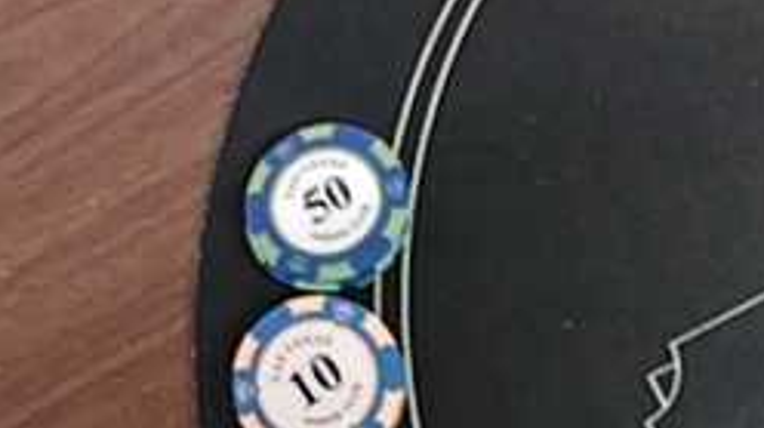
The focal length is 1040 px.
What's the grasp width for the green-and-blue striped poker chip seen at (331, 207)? 1.6 inches
